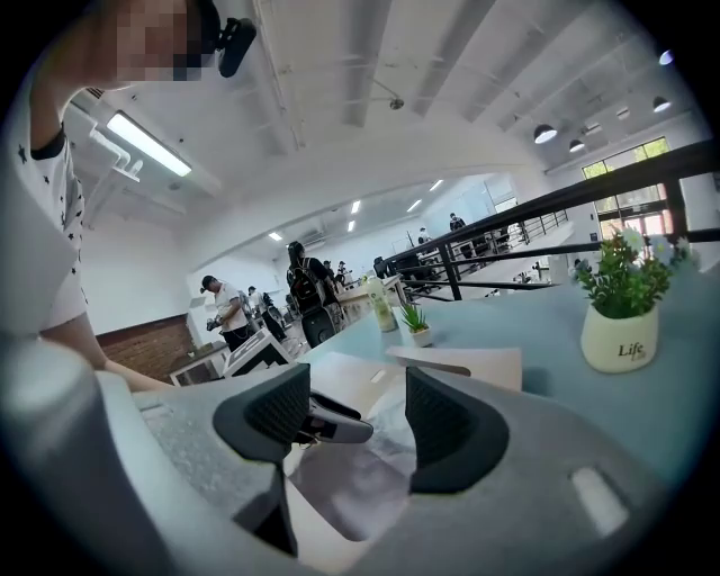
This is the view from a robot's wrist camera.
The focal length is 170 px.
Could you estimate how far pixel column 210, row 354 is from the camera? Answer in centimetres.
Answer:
151.2 cm.
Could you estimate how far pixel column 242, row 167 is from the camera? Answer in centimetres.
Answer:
232.5 cm.
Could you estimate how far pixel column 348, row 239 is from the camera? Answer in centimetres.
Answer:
483.3 cm.
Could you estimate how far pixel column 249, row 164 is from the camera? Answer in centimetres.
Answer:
235.7 cm.
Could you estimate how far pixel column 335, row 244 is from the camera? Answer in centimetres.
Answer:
481.3 cm.
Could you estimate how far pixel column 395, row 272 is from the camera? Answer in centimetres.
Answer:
274.7 cm.
